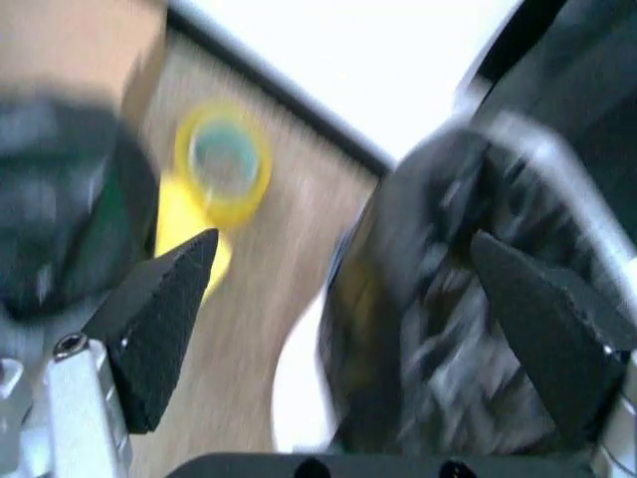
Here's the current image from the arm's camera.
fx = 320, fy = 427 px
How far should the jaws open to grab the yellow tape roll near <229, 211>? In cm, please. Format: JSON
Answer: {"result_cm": 11}
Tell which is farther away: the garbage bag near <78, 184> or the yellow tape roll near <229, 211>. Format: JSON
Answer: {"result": "yellow tape roll"}
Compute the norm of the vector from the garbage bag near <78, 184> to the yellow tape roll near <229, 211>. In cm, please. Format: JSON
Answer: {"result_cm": 17}
